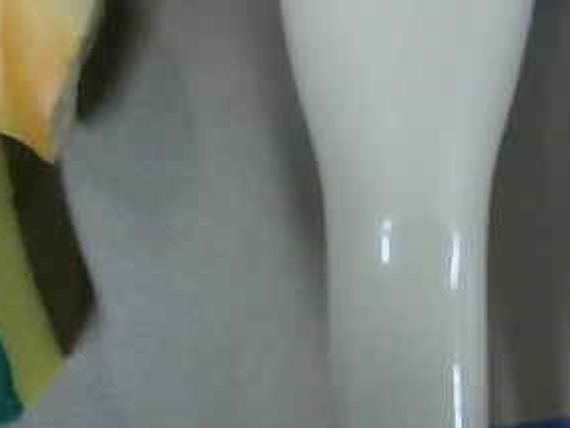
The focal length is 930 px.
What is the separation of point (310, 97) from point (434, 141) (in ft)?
0.062

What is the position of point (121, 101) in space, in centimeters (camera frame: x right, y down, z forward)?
(-3.1, -2.2, 17.9)

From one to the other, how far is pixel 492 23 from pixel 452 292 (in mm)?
37

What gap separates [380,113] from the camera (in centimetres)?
12.3

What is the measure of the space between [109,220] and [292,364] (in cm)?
4.7

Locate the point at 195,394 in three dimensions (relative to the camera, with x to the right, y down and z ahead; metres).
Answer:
(-0.018, 0.037, 0.194)

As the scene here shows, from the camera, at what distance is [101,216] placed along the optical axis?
18.5 cm

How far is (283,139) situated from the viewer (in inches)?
7.07

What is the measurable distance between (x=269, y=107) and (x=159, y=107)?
2.1 cm

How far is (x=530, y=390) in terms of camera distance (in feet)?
0.627

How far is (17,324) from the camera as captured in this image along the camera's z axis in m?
0.177

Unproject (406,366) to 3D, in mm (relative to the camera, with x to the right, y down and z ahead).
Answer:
(17, 21, 126)

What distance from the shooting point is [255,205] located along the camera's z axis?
0.601 ft

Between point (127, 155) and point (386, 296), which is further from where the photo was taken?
point (127, 155)

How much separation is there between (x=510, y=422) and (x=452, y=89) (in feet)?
0.316

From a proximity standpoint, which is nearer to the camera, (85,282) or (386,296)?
(386,296)

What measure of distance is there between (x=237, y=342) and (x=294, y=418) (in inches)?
0.80

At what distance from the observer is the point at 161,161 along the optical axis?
0.596ft

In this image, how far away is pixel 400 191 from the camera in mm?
124

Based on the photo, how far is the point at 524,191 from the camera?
0.181m

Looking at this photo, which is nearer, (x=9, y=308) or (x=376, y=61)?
(x=376, y=61)
